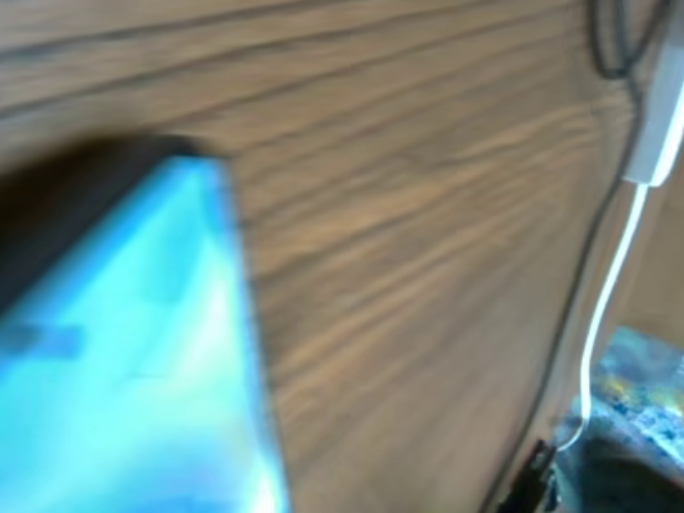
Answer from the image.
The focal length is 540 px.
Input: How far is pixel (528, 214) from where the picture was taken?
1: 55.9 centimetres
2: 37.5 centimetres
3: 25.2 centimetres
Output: 3
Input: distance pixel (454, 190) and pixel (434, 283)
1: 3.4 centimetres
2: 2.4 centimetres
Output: 1
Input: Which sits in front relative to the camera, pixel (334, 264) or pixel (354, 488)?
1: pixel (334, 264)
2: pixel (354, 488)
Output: 1
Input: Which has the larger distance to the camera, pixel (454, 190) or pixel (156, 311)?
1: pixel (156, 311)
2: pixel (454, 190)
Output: 2
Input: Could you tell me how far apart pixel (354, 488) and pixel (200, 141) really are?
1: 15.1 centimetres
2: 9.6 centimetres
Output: 1
